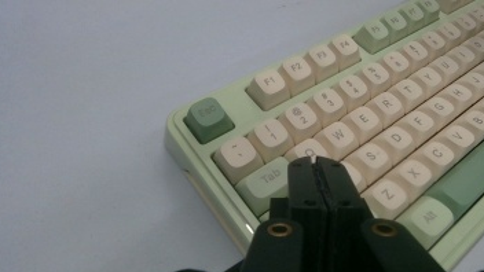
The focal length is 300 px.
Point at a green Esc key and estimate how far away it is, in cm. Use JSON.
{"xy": [208, 120], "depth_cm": 14.3}
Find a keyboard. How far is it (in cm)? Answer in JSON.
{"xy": [426, 99], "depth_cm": 17.5}
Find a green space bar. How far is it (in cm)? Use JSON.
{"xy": [465, 183], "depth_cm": 14.1}
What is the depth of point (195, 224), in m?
0.154
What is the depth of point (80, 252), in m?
0.143
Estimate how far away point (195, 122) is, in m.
0.143
